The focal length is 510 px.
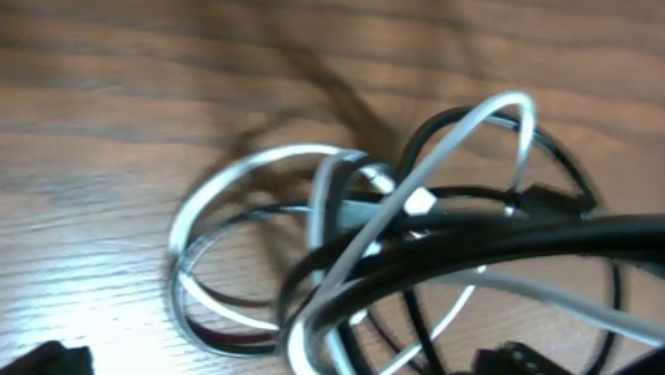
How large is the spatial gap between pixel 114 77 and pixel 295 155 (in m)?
0.069

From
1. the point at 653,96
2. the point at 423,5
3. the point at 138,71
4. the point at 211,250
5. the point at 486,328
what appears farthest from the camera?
the point at 653,96

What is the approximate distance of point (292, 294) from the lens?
193 millimetres

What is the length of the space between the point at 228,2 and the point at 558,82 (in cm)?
16.3

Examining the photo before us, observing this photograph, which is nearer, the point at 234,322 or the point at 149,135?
the point at 149,135

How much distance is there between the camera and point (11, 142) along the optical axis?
5.61 inches

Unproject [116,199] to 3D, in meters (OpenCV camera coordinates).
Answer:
(-0.071, 0.004, 0.161)

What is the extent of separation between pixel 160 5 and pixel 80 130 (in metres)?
0.047

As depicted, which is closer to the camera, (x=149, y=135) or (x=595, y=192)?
(x=149, y=135)

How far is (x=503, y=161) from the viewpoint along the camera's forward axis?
24.3 cm

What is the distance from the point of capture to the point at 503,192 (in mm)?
240

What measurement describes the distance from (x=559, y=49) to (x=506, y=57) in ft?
0.108

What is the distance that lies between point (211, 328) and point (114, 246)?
50mm

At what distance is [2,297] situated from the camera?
0.150 meters

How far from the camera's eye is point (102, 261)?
0.535 ft

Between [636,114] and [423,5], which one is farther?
[636,114]

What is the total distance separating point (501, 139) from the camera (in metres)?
0.239

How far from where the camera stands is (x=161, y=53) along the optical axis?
15.9cm

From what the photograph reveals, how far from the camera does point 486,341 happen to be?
0.266 meters

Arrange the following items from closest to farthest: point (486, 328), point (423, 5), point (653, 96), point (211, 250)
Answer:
1. point (211, 250)
2. point (423, 5)
3. point (486, 328)
4. point (653, 96)

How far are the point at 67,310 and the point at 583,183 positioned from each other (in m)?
0.243

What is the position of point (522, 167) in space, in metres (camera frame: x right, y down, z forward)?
(0.086, -0.009, 0.241)

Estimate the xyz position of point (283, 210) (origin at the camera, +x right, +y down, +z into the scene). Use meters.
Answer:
(-0.019, 0.009, 0.191)
